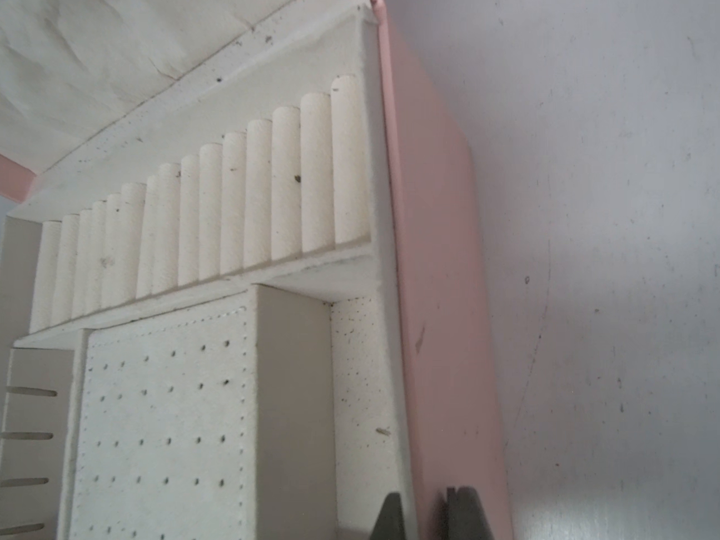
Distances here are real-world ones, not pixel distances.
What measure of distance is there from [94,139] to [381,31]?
14.8 cm

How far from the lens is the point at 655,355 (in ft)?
0.402

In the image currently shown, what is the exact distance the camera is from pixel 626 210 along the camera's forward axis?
0.442 ft

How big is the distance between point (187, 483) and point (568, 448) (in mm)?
135

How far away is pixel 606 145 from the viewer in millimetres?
143

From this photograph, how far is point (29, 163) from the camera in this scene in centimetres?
20.0

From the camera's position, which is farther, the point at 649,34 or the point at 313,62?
the point at 649,34

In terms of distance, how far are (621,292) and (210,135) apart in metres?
0.161

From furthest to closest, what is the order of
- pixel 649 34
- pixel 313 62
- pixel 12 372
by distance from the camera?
pixel 12 372, pixel 649 34, pixel 313 62

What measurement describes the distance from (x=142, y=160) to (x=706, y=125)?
213mm

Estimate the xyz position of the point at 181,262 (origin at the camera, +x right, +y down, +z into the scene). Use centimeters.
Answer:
(-6.4, -0.2, 14.4)

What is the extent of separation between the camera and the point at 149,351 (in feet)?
0.474

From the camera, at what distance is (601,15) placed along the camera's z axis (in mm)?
153

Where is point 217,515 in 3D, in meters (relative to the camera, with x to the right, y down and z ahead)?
(-0.043, 0.070, 0.116)

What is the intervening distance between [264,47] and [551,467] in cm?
17.3

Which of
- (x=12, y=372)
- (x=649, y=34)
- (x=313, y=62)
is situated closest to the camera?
(x=313, y=62)

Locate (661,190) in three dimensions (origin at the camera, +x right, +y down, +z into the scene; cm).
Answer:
(11.3, -2.8, 13.0)

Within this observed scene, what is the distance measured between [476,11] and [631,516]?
214 millimetres

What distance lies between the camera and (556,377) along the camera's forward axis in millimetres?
138

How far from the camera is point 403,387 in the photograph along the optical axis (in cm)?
8.0

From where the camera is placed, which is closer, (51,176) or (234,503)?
(234,503)

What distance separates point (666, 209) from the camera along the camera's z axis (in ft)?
0.420
